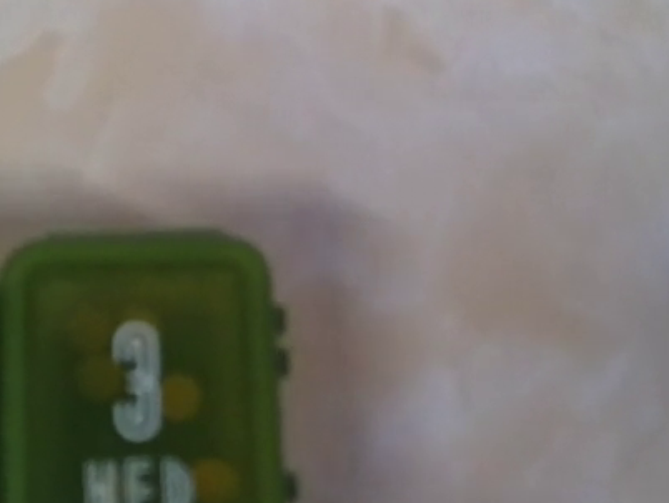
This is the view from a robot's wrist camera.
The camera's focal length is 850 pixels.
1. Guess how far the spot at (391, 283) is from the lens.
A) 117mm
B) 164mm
A
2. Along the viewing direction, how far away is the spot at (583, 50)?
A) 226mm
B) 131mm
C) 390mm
B
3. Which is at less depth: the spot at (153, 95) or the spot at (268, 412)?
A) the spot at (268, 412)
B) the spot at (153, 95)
A
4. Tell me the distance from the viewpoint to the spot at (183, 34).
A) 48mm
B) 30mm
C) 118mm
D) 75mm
C
